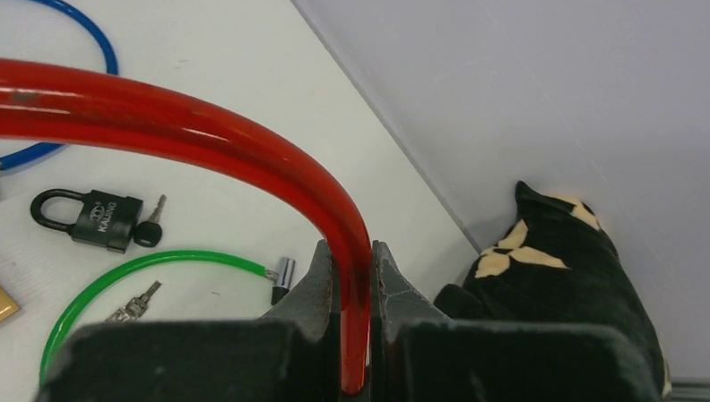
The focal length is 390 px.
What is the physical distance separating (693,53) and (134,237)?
2.074ft

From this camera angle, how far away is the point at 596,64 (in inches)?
18.59

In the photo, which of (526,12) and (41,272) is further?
(526,12)

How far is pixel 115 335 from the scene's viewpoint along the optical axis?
34 mm

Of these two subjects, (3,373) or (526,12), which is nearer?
(3,373)

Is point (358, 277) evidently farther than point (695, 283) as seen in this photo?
No

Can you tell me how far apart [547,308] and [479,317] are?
0.089 metres

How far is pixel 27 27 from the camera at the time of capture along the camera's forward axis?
0.431 meters

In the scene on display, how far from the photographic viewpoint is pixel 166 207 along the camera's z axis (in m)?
0.440

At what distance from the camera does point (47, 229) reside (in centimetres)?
37.5

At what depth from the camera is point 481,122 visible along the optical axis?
1.973ft

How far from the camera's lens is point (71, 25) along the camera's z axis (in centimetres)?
45.6

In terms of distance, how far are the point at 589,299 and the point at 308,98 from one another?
1.579 feet

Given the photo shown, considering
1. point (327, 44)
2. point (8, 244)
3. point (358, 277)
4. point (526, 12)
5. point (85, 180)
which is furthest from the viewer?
point (327, 44)

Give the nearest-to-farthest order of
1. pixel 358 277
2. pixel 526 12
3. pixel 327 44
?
pixel 358 277
pixel 526 12
pixel 327 44

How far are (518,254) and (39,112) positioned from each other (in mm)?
560

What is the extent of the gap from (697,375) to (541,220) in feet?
1.149

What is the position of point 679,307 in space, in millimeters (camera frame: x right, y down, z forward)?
(479, 157, 555)

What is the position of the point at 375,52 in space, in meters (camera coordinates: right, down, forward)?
(0.034, -0.251, 0.654)

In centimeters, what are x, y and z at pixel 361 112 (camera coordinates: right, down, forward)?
(1.2, -15.1, 66.3)

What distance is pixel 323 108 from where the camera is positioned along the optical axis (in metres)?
0.618

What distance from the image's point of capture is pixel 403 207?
636 millimetres

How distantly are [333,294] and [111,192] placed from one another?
0.412 metres
